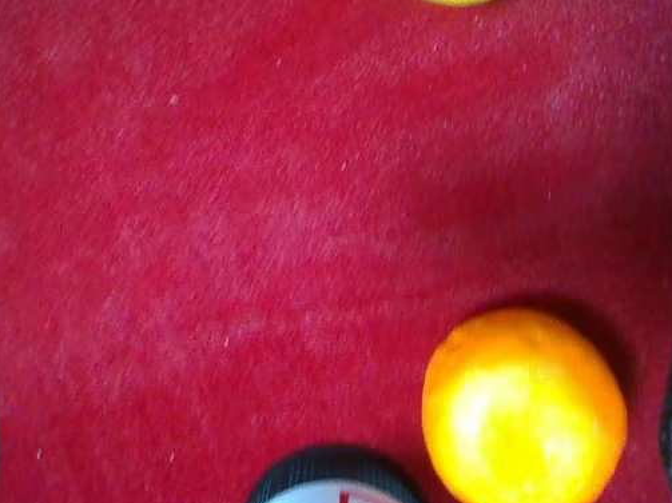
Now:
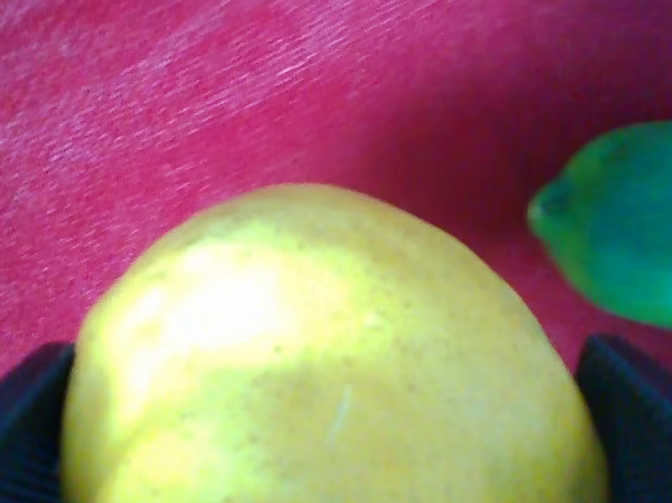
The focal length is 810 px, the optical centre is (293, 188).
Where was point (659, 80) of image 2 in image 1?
out of view
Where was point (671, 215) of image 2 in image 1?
out of view
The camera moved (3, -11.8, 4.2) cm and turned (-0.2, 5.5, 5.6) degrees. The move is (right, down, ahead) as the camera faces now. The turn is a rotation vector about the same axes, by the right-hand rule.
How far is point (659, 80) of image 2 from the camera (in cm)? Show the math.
In image 1: out of view, so can't triangulate
Depth by eye ≈ 26.8 cm
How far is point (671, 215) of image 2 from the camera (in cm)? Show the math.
In image 1: out of view, so can't triangulate
Depth by eye ≈ 21.2 cm
